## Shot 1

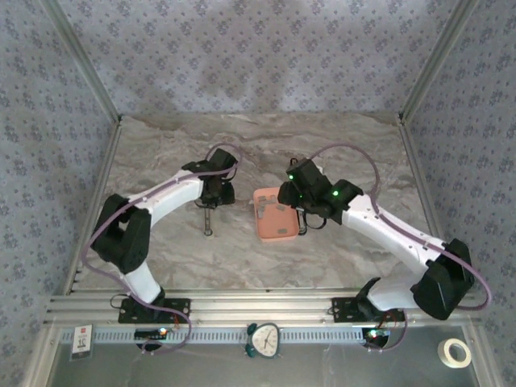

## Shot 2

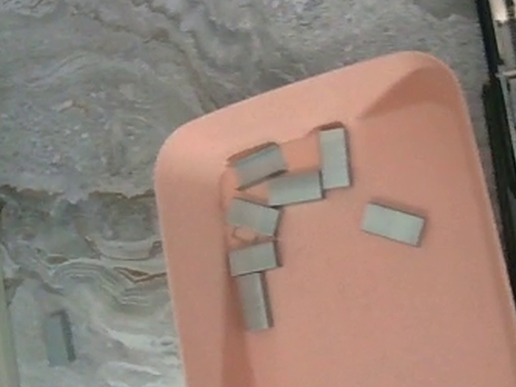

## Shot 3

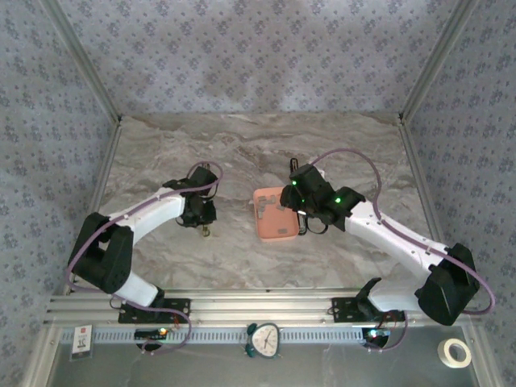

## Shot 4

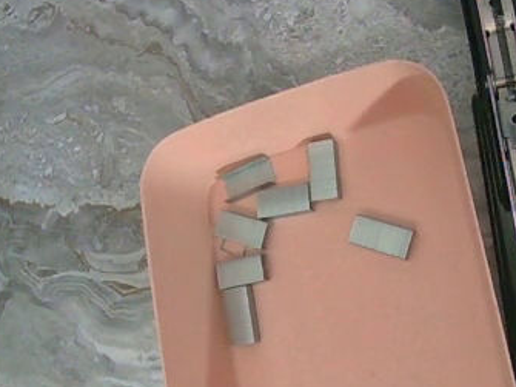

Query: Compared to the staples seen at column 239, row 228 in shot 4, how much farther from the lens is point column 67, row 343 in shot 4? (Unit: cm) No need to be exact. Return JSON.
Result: {"estimate_cm": 4}
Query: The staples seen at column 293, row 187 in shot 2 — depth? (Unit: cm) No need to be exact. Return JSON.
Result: {"estimate_cm": 27}
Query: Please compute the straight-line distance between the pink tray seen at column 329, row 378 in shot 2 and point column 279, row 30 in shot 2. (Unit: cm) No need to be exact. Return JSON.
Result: {"estimate_cm": 16}
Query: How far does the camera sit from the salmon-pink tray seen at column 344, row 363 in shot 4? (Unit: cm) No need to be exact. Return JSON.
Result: {"estimate_cm": 25}
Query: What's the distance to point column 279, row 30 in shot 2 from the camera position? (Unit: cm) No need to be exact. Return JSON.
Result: {"estimate_cm": 29}
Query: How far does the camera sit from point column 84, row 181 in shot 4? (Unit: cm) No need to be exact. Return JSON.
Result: {"estimate_cm": 33}
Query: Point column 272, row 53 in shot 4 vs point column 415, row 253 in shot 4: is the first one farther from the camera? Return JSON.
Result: {"estimate": true}
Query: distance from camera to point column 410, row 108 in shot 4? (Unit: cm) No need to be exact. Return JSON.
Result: {"estimate_cm": 24}
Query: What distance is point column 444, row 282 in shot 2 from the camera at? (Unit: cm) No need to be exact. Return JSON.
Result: {"estimate_cm": 24}
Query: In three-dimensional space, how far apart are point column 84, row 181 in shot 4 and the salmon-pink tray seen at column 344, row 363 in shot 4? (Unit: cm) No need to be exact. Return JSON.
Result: {"estimate_cm": 17}
